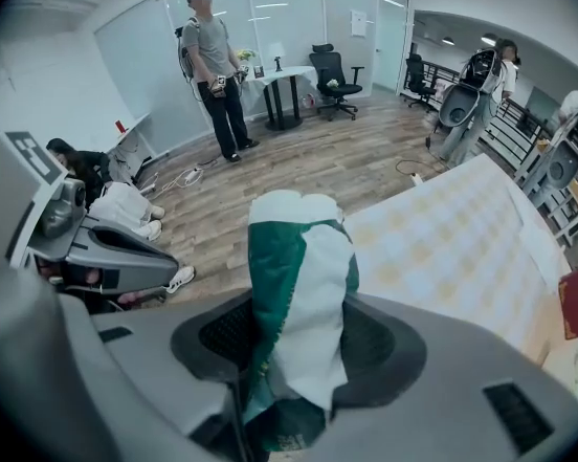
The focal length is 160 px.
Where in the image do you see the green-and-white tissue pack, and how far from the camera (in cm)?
(297, 294), 8.3 cm

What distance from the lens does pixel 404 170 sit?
1255mm

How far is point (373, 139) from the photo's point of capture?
156.1 cm

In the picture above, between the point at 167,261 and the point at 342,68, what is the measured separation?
3312 millimetres

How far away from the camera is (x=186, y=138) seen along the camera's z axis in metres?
2.12

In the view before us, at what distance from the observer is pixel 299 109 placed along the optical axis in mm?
2200

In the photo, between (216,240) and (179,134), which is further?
(179,134)

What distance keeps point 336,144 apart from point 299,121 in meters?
0.78

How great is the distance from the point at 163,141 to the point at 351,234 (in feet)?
10.24

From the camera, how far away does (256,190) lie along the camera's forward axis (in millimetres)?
1376

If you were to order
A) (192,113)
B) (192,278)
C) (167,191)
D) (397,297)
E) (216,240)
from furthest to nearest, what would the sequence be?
(192,113), (167,191), (216,240), (192,278), (397,297)

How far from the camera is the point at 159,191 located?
1.66 meters

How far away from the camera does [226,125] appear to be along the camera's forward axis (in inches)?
53.57

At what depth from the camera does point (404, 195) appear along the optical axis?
257 mm

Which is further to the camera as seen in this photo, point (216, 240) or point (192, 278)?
point (216, 240)

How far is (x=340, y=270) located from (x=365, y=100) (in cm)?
365.1

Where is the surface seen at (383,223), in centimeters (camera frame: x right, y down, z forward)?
(15.6, -1.0, 23.7)

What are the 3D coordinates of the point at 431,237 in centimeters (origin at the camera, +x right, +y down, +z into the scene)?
(23.8, 1.6, 20.9)
